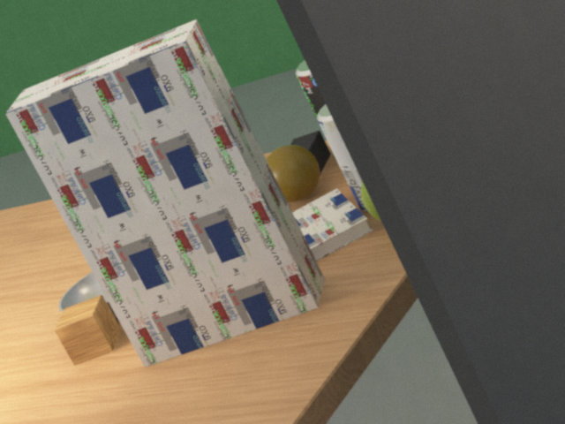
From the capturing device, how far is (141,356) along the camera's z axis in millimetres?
1791

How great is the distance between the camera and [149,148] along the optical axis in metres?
1.688

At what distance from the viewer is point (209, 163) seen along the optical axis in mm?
1685

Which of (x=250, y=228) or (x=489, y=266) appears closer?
(x=489, y=266)

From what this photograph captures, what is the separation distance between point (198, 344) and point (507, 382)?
479 millimetres

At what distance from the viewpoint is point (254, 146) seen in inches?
67.86

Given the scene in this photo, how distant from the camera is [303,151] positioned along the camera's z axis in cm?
200.5

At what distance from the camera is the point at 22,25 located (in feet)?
19.971

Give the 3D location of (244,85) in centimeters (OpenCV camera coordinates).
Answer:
(-12.7, -42.7, 585.6)

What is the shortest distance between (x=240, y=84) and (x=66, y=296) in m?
3.925

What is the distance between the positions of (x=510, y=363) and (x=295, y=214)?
0.603m

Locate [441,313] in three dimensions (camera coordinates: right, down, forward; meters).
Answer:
(0.122, 0.077, 1.327)

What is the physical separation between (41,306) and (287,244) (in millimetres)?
492

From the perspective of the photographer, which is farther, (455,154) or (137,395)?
(137,395)

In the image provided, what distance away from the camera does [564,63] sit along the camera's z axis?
1532mm

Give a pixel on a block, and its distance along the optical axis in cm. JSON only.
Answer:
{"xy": [87, 329], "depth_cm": 186.6}

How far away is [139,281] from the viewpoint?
1.753 metres

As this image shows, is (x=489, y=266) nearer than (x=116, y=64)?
Yes
